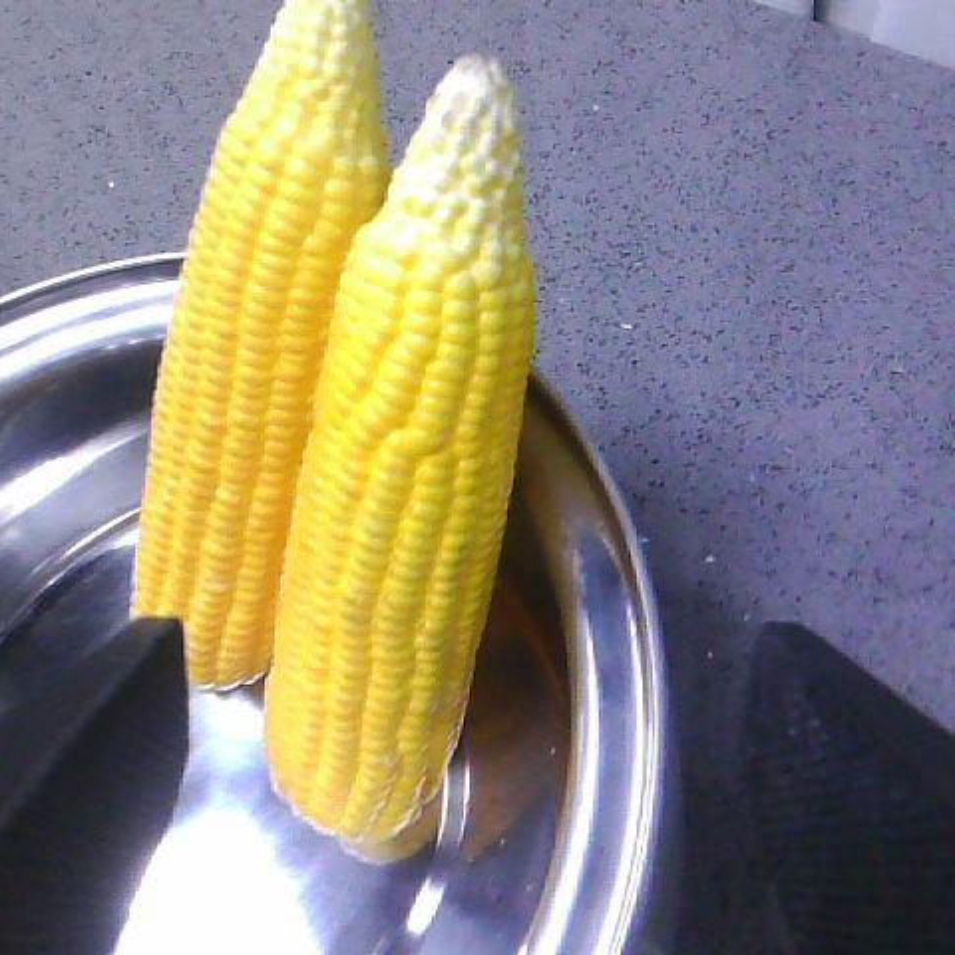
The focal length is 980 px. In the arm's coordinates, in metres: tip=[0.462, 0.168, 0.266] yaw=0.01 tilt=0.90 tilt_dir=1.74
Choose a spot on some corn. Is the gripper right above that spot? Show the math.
Corn: pixel (402, 496)
Spot straight below the gripper: (549, 807)
Offset right in the picture ≈ -0.024 m
Offset up in the picture ≈ 0.053 m
Picture right, in the arm's axes = (cos(yaw), sin(yaw)) = (cos(0.01), sin(0.01)) = (1.000, 0.010)
Picture up, in the arm's axes = (-sin(yaw), cos(yaw)) = (-0.010, 1.000)
Move = offset right × picture right + offset up × picture up = -0.024 × (1.000, 0.010) + 0.053 × (-0.010, 1.000) = (-0.025, 0.053) m
Goal = tip + move = (0.462, 0.168) + (-0.025, 0.053) = (0.437, 0.221) m
Length of the move = √((-0.025)² + 0.053²) = 0.059 m
Lined up (within 0.02 m)? 0.059 ≥ 0.02, so no
